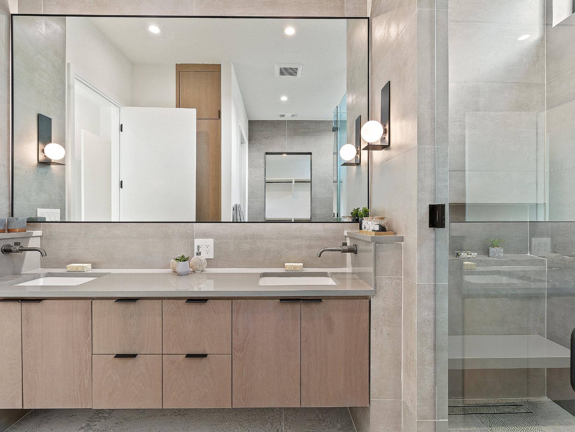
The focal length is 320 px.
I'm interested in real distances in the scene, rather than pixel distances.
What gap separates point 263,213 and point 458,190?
3.87ft

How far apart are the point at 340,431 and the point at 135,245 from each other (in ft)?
5.36

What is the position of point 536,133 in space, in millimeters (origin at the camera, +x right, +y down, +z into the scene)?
(683, -225, 891)

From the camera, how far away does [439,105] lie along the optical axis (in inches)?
51.8

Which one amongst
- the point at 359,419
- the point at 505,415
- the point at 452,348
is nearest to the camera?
the point at 505,415

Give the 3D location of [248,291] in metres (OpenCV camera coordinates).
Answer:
(-0.19, 0.36, 1.53)

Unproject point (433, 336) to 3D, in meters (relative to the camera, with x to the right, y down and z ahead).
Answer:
(0.63, 0.52, 1.40)

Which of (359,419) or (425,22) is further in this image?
(359,419)

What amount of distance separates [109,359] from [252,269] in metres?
0.90

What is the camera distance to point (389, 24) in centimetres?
170

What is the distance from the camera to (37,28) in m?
2.02

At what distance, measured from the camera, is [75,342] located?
4.95 feet

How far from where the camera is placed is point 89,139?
203 centimetres

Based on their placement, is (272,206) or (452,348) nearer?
(452,348)

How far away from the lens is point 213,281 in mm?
1738

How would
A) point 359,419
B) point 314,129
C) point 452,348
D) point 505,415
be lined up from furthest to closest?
point 314,129 → point 359,419 → point 452,348 → point 505,415

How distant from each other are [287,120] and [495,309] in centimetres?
155

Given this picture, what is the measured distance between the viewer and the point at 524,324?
0.96 m

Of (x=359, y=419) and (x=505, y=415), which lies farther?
(x=359, y=419)

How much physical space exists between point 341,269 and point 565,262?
1.33m

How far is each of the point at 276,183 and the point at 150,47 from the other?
119 centimetres

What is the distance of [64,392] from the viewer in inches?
59.1

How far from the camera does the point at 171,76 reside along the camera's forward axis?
2046mm
